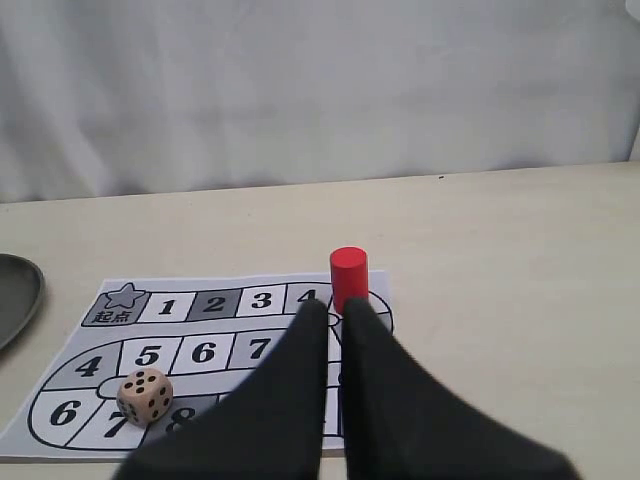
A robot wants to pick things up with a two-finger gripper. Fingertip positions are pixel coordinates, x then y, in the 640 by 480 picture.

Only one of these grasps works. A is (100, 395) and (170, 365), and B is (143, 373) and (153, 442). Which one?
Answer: B

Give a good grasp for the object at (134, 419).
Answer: [[116, 439], [172, 375]]

